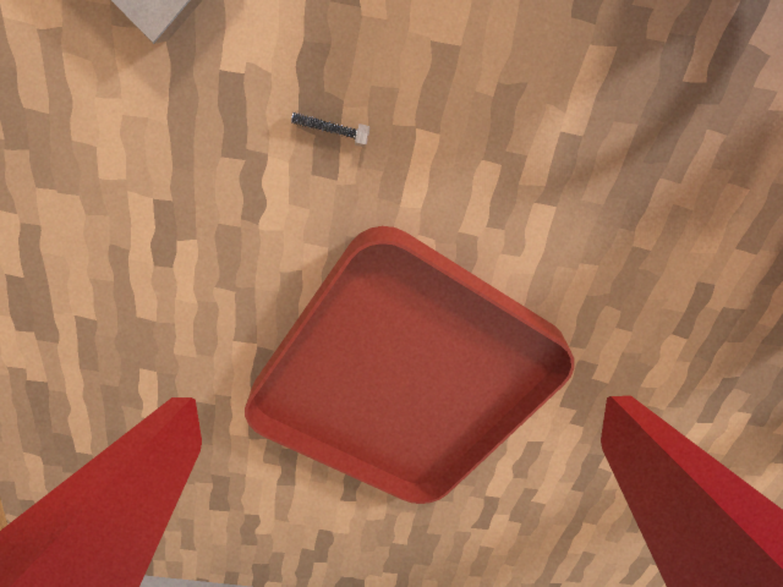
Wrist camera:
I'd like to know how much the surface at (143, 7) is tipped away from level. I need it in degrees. 0
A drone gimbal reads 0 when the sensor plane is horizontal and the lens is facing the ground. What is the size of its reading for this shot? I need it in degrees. 30
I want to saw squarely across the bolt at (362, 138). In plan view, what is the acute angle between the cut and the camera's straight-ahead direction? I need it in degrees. 14
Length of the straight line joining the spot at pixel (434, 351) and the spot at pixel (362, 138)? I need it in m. 0.139
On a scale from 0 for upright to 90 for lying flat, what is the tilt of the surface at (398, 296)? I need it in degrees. 90
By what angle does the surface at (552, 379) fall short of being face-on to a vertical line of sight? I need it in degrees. 88
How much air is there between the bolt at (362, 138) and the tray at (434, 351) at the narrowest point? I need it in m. 0.045
